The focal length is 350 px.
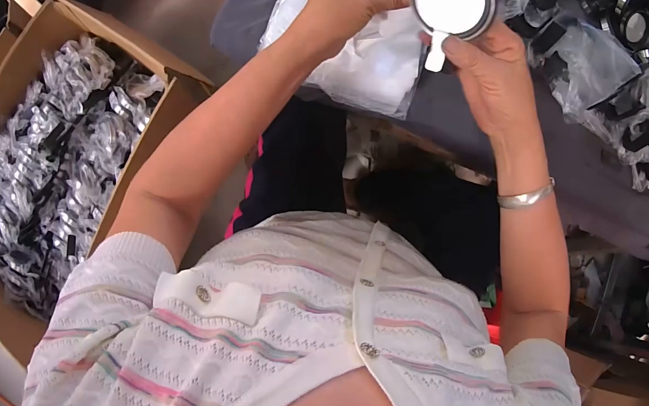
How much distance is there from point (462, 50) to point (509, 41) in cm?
4.6

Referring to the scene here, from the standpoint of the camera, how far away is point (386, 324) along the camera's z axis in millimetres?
231

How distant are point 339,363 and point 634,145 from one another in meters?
0.484

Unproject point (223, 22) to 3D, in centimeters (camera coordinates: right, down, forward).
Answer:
(-12.8, -21.7, 37.0)

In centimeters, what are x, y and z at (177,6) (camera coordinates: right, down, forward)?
(-46.5, -58.6, 86.9)

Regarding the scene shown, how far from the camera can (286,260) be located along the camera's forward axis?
0.272 metres

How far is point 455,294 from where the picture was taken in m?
0.288

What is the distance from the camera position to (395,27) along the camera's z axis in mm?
349

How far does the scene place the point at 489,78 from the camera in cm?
23.6

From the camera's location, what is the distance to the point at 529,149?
258mm

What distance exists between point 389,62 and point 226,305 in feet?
0.981

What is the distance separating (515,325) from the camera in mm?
304

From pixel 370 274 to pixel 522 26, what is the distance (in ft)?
1.249

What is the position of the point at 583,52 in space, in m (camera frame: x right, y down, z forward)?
(0.303, -0.168, 0.291)

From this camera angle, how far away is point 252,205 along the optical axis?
1.608 feet

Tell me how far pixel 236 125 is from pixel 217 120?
0.058 ft

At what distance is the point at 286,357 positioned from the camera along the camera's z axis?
0.182 m
